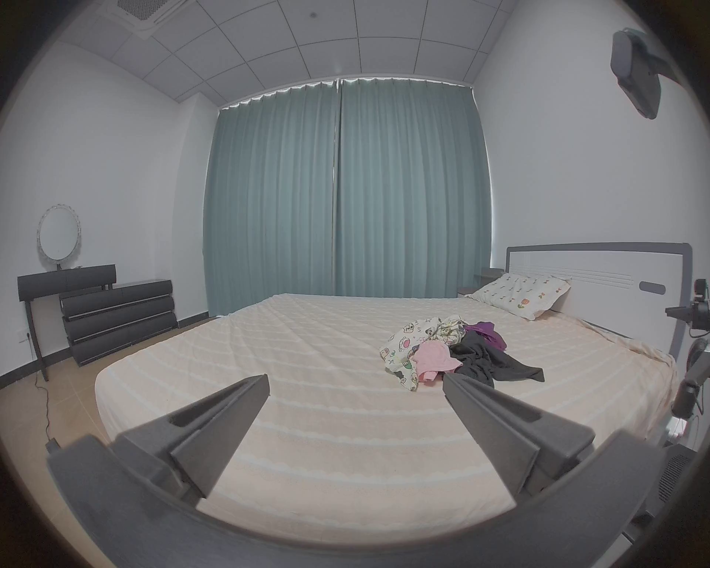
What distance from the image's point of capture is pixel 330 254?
184.7 centimetres

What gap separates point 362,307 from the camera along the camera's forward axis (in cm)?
121.5

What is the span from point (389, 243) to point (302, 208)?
937mm

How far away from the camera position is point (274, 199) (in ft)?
6.046

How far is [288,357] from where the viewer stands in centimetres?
56.0

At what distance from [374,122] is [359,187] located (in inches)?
31.17

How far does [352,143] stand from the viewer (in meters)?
1.706

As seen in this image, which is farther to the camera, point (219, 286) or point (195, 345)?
point (219, 286)

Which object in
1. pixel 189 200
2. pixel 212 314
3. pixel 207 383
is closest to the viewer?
pixel 207 383

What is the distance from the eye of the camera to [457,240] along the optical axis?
175.2cm

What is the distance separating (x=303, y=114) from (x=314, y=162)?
0.697 metres

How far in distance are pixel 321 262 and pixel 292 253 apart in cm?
32.3

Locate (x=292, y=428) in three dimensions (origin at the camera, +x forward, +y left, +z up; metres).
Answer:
(0.290, 0.113, -0.264)

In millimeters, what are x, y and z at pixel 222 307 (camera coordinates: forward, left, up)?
(2045, 1610, -291)

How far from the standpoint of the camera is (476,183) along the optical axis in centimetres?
165.1

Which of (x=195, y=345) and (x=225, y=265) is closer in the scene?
(x=195, y=345)

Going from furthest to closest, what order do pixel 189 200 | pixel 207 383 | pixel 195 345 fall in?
1. pixel 189 200
2. pixel 195 345
3. pixel 207 383

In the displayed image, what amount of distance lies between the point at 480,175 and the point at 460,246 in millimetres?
822

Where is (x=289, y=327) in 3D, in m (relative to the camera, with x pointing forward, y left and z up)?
(0.812, 0.287, -0.192)

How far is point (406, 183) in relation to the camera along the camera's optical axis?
171.7 cm

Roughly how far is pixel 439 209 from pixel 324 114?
162.9cm

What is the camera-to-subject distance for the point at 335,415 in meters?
0.336
